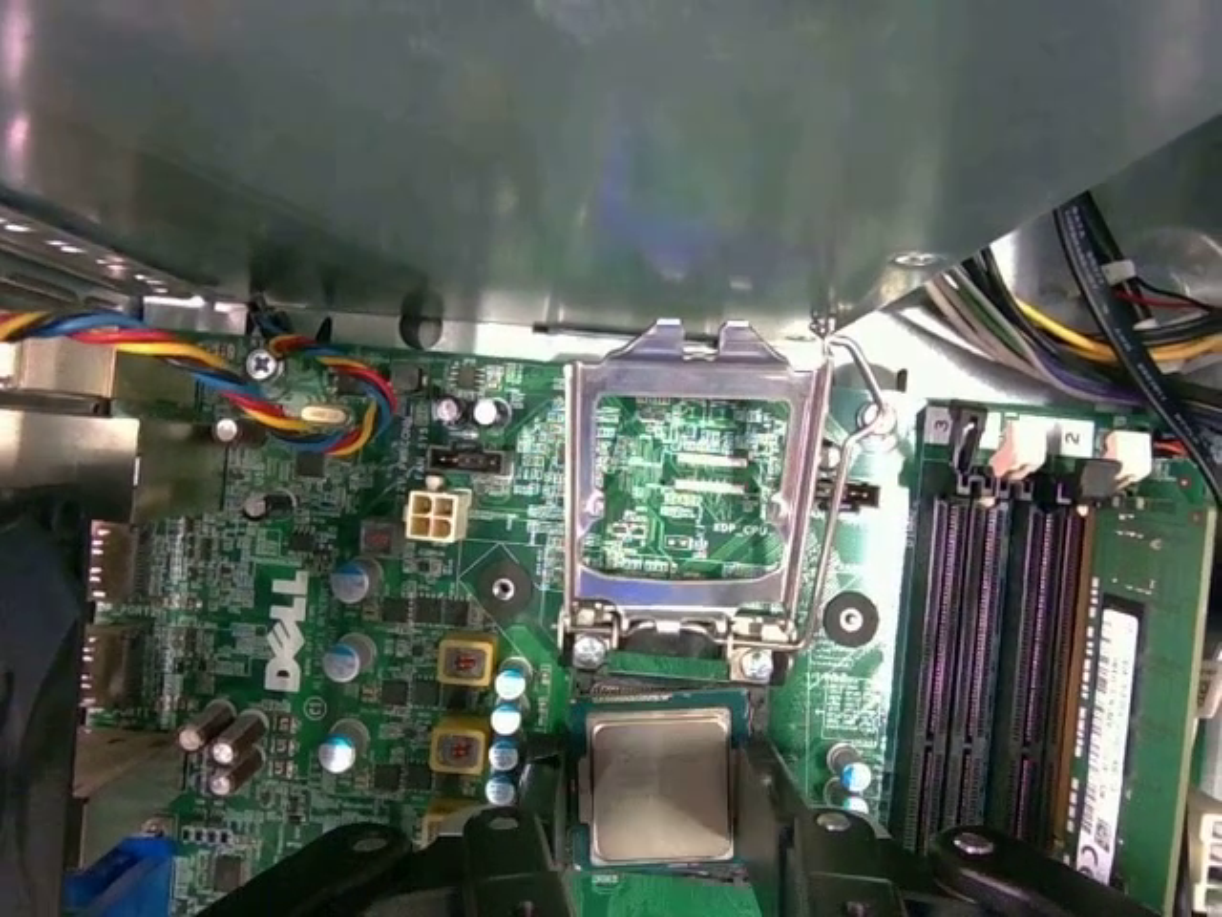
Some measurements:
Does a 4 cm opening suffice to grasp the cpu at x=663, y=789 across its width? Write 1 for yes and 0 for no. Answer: 1
